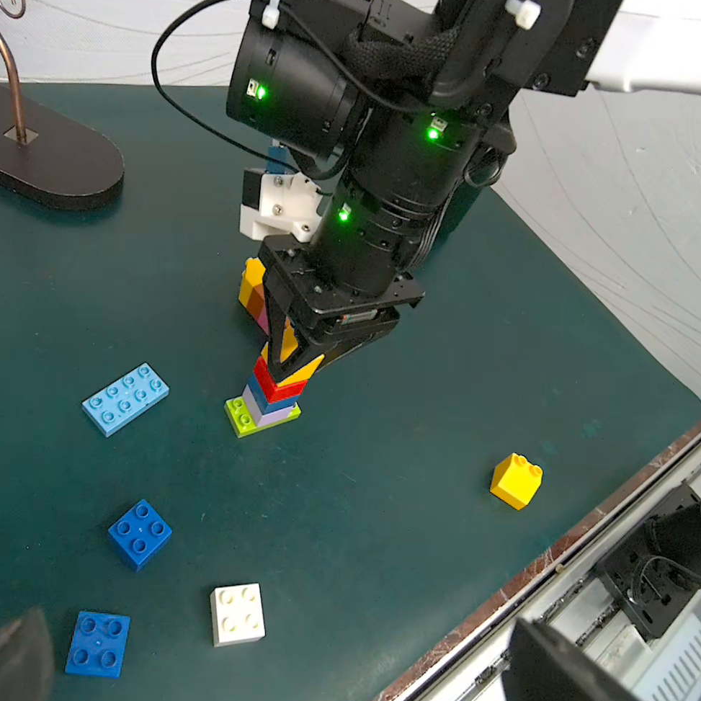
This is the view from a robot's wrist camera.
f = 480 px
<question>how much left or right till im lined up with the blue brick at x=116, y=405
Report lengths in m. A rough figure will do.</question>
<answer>That's 0.13 metres left.</answer>
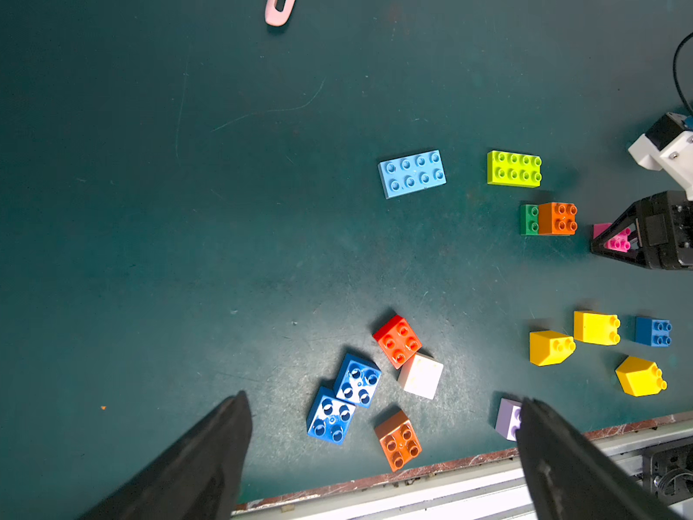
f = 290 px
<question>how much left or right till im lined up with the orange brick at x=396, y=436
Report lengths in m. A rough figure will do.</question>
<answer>That's 0.01 metres right.</answer>
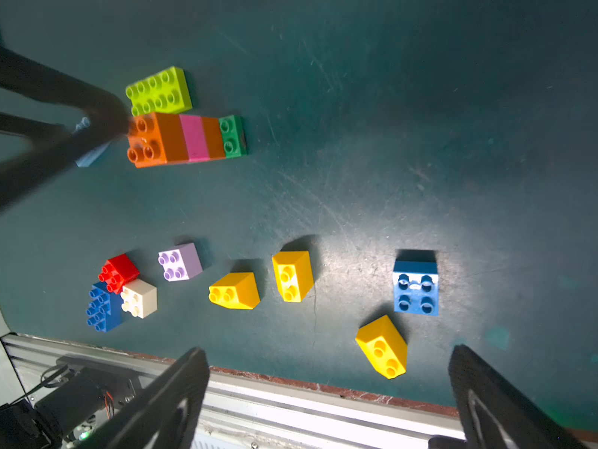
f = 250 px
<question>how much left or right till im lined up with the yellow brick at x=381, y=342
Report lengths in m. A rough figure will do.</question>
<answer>That's 0.04 metres right.</answer>
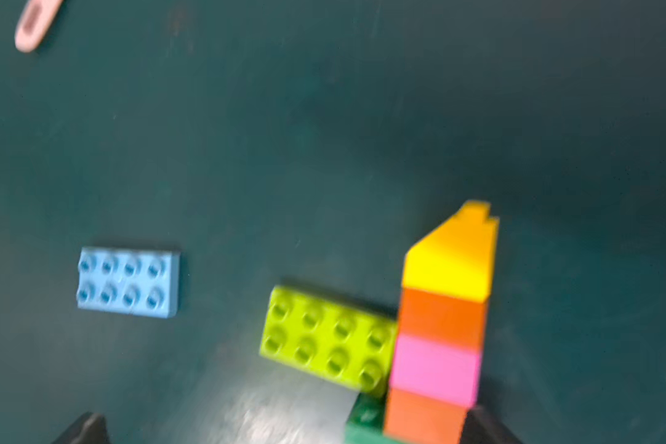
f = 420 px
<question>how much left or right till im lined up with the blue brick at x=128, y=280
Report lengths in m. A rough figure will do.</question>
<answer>That's 0.09 metres left.</answer>
